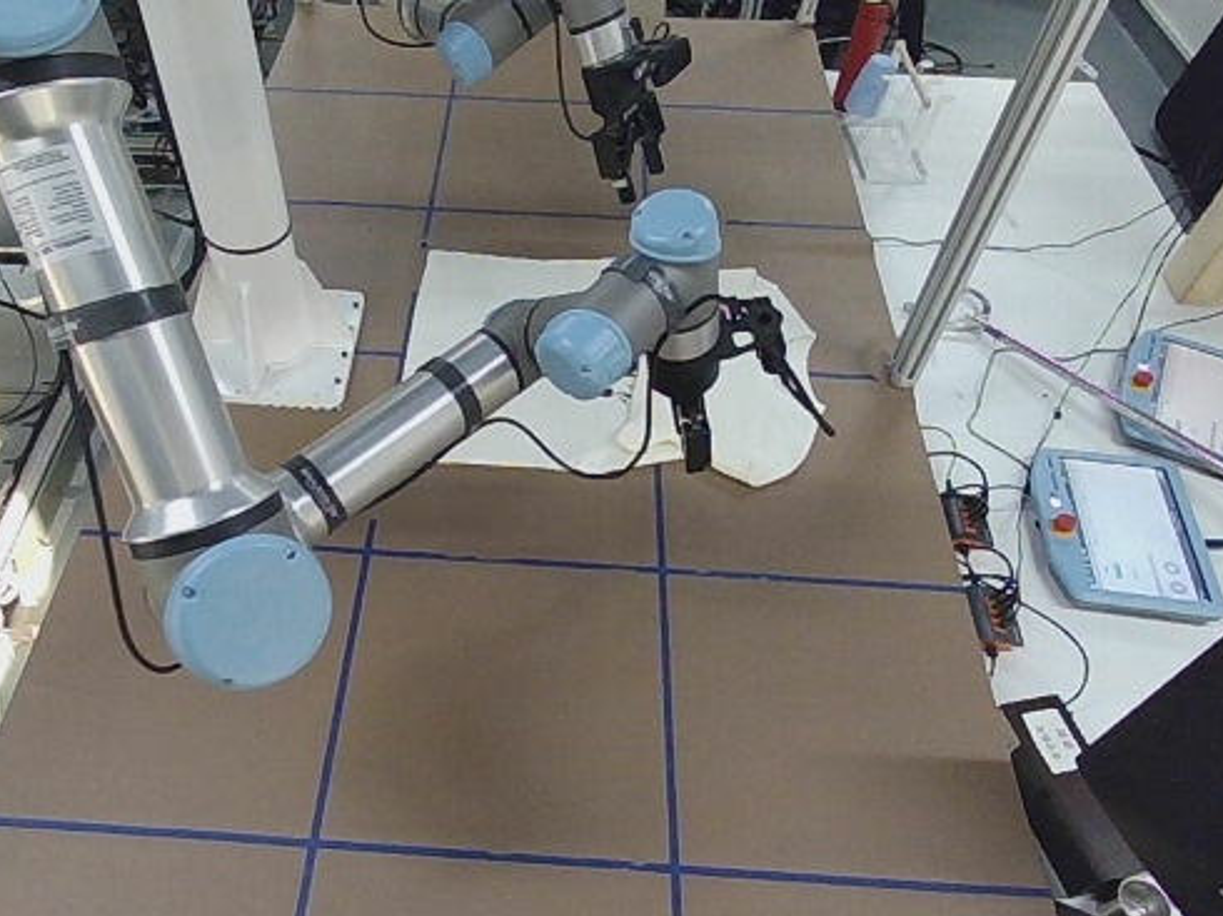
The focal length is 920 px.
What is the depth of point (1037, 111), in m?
1.070
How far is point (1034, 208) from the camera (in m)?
1.896
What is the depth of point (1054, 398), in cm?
156.8
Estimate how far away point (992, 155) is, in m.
1.136
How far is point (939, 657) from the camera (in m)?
1.159
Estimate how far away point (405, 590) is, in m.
1.219
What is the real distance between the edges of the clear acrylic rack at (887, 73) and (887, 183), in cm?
21.3
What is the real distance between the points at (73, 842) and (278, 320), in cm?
77.3
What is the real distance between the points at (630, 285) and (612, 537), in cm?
52.1
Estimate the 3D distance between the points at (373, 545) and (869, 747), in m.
0.678
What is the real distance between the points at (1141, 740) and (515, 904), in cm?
65.8
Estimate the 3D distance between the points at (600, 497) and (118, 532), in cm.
66.9
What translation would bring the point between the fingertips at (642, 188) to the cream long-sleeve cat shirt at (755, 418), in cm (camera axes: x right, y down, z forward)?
19.1, 29.4, 12.6
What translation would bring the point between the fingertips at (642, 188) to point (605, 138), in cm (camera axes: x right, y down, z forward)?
-6.3, -2.3, -9.4
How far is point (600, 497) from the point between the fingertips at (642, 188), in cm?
42.9
